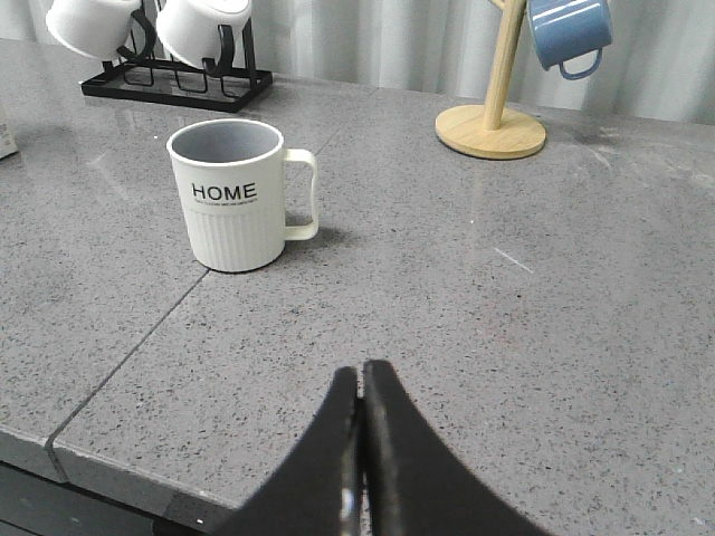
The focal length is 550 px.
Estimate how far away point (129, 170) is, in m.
0.567
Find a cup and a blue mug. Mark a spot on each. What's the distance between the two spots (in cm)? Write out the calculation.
Cup: at (215, 194), depth ≈ 38.7 cm
Blue mug: at (570, 28), depth ≈ 53.5 cm
Gap in the image plane ≈ 35.3 cm
Depth gap = 53.5 − 38.7 = 14.8 cm
Total distance = √(gap in the image plane² + depth gap²) = √(35.3² + 14.8²) = 38.3 cm
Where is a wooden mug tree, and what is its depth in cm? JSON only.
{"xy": [485, 131], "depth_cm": 63.1}
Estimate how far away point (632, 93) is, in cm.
74.3
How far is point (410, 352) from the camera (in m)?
0.367
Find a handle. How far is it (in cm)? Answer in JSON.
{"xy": [294, 155], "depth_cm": 41.3}
